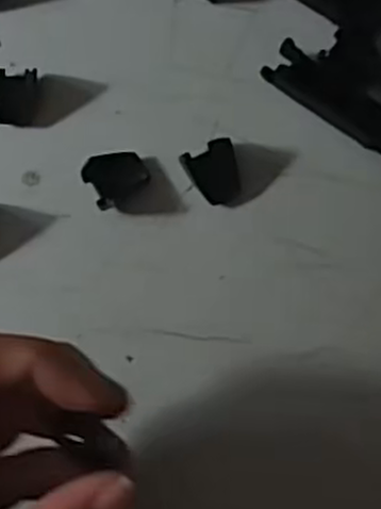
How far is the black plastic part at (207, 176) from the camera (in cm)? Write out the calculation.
Edge pixels: (208, 142), (237, 202)
Physical span ≈ 2.5 cm
Span in the image = √((237 - 208)² + (202 - 142)²) = 67 px
Focal length ≈ 810 px
Depth = focal length × physical span / span in the image = 810 × 2.5 / 67 = 30.2 cm
